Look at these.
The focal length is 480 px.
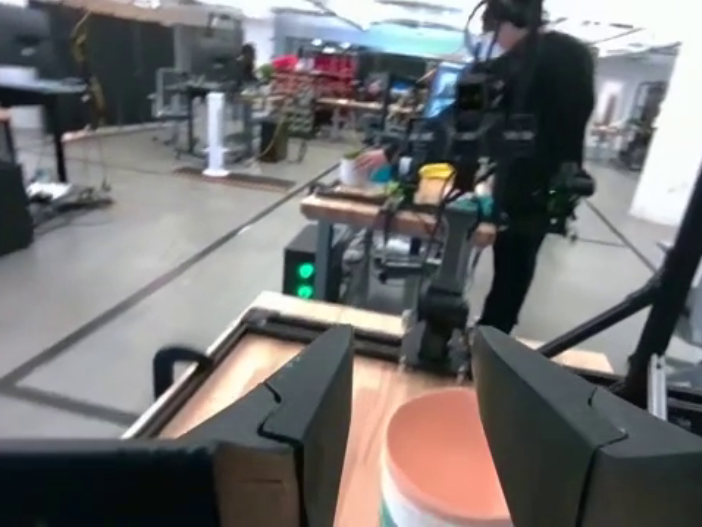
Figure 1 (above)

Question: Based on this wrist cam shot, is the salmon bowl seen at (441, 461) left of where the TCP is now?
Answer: Nope.

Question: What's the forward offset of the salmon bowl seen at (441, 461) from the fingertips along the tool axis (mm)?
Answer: Approximately 238 mm.

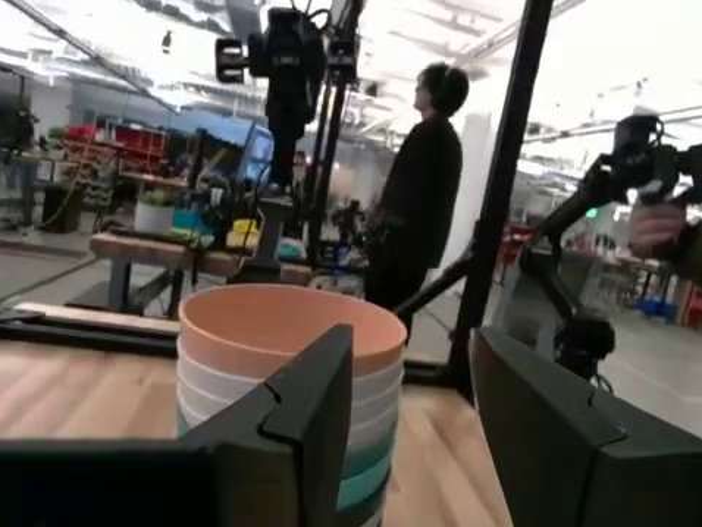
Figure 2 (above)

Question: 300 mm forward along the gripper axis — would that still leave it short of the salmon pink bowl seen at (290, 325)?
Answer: Nope.

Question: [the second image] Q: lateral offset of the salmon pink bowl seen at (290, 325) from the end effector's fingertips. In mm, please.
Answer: Left by 81 mm.

